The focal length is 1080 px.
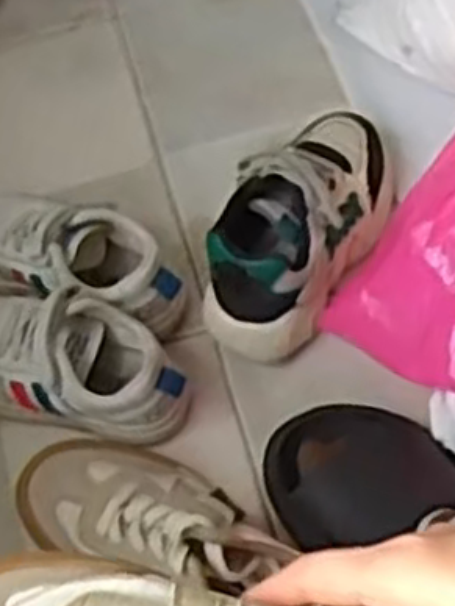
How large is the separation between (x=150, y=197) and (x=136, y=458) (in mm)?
216

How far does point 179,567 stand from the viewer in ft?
1.911

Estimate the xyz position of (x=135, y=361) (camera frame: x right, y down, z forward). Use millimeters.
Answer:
(-60, 38, 695)

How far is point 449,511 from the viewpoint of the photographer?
1.894 feet

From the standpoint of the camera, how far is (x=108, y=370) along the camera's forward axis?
0.690 metres

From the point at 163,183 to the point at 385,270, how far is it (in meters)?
0.201

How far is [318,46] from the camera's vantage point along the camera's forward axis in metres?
0.835

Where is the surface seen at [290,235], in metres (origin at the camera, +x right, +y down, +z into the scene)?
(0.040, -0.043, 0.696)

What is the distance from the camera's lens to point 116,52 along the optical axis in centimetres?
84.3

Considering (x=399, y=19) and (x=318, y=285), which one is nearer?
(x=318, y=285)

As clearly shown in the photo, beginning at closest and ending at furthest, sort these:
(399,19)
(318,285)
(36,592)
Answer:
(36,592)
(318,285)
(399,19)

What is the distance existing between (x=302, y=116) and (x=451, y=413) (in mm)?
271

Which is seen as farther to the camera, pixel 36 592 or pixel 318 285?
pixel 318 285

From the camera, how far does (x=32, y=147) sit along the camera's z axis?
0.802 m

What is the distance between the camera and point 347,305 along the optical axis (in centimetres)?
69.2

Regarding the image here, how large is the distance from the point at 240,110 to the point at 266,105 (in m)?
0.020

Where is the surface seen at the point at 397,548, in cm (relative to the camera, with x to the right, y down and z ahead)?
(5.1, 7.3, 31.8)

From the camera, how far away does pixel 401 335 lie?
0.664 metres

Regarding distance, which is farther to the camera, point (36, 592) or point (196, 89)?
point (196, 89)

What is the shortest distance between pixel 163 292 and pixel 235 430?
3.95 inches

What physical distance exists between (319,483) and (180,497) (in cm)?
8.3

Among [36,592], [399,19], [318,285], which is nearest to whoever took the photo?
[36,592]

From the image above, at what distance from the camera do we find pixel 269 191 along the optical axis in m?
0.697
